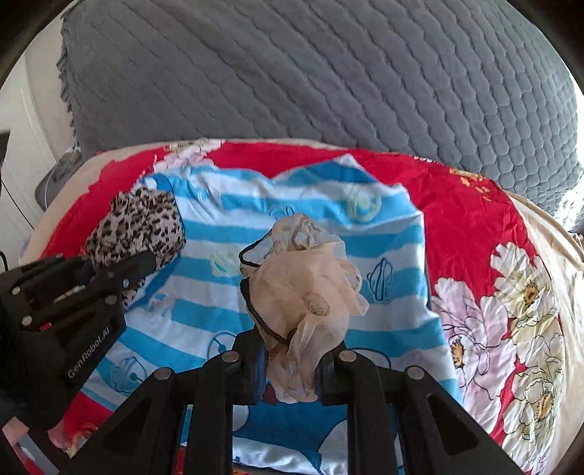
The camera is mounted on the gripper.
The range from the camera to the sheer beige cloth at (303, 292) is 8 centimeters.
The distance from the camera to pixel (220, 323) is 17 centimeters.
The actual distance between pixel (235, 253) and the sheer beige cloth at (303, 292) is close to 14 centimeters.
